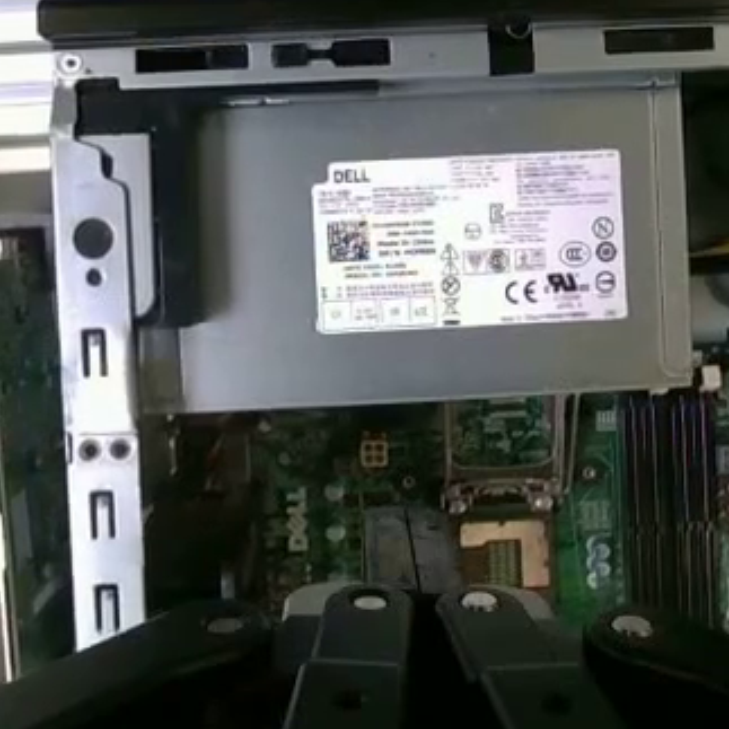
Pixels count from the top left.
A gripper closing on the power supply needs an opening of about 77 mm.
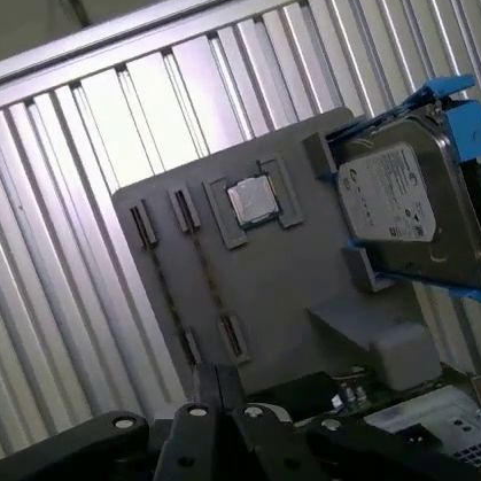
A gripper closing on the processor needs an opening of about 34 mm.
